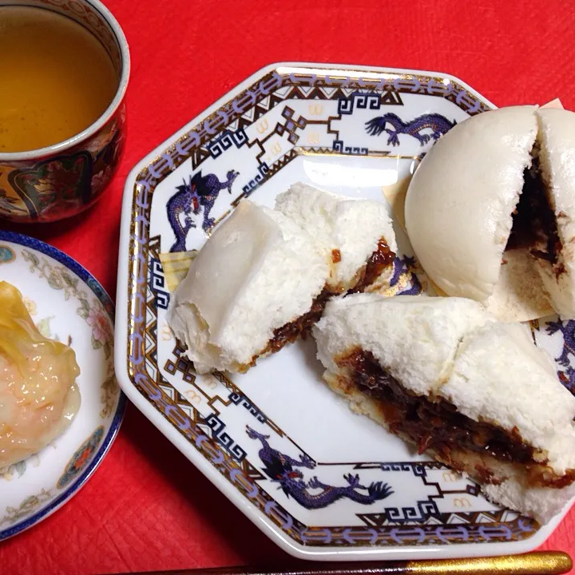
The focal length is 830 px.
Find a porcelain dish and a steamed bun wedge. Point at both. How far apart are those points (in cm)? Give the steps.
Porcelain dish: at (287, 386), depth ~ 31.1 cm
Steamed bun wedge: at (459, 392), depth ~ 28.6 cm
Difference in the image plane ~ 5.9 cm
Depth difference = 31.1 - 28.6 = 2.5 cm
Total distance = sqrt(difference in the image plane**2 + depth difference**2) = sqrt(5.9**2 + 2.5**2) = 6.4 cm
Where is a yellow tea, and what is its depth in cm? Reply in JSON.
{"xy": [11, 80], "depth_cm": 30.0}
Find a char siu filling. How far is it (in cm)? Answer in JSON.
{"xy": [443, 422], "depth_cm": 29.6}
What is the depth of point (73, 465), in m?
0.295
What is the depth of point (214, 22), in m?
0.386
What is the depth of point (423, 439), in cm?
30.0
